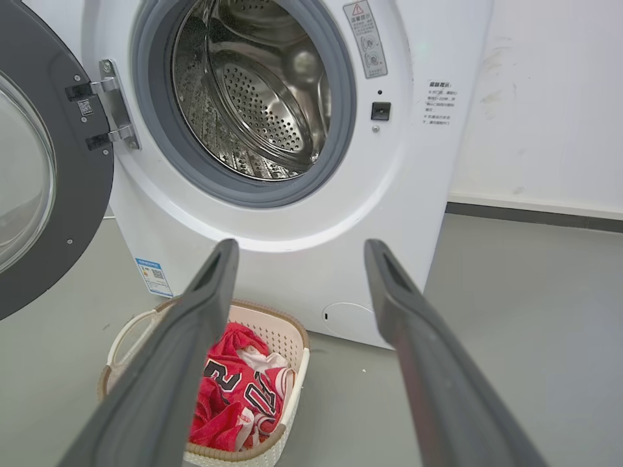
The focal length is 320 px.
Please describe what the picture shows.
The picture shows two gripper fingers in the foreground, a white washing machine with its round door open and its metal drum empty, and a pale basket holding red fabric with lettering or numbers on a grey floor.
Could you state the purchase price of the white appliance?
The photo cannot show its price.
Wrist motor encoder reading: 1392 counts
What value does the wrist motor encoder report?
The wrist motor encoder reports 1392 counts.
Please report the distance between the lens and the dark skirting @ (x=544, y=217).
~100.7 cm.
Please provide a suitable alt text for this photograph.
A robotic gripper is positioned in front of an open white front-loading appliance with a basket of red clothing on the floor.
